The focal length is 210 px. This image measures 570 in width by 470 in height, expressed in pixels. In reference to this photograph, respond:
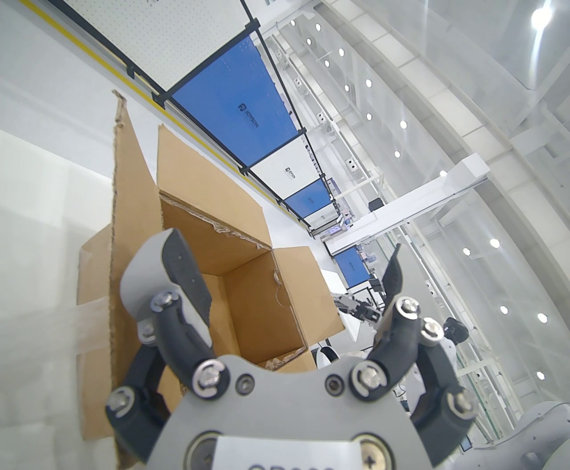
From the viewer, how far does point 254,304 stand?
483 millimetres

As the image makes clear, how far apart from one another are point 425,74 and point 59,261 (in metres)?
7.102

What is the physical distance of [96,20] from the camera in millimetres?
1350

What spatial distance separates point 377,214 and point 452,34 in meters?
4.283

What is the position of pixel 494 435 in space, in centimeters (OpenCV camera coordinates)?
(521.8, 517.4, 461.8)

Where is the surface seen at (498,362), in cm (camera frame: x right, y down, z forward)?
(544.9, 335.7, 506.5)

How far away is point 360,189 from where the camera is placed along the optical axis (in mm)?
6942

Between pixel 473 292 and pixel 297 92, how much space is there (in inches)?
317.86

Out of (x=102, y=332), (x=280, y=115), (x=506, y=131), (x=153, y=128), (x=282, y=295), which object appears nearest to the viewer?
(x=102, y=332)

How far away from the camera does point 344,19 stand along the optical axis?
5.636 metres

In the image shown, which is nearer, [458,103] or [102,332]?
[102,332]

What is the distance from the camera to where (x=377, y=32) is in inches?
207.88

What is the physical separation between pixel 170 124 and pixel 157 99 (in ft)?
0.821

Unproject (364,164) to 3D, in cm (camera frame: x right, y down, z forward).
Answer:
(244.3, -233.1, 705.5)

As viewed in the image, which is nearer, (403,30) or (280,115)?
(280,115)

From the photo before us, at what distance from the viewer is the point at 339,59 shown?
20.942 feet

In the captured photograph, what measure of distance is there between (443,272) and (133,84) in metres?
8.007

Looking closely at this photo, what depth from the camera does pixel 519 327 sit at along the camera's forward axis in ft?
16.377

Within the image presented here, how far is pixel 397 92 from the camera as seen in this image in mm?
5621

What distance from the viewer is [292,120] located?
9.145 ft

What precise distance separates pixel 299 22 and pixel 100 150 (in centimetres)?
854.8

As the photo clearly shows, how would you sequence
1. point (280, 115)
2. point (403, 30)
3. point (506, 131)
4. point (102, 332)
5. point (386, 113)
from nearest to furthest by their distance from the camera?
point (102, 332)
point (280, 115)
point (506, 131)
point (403, 30)
point (386, 113)
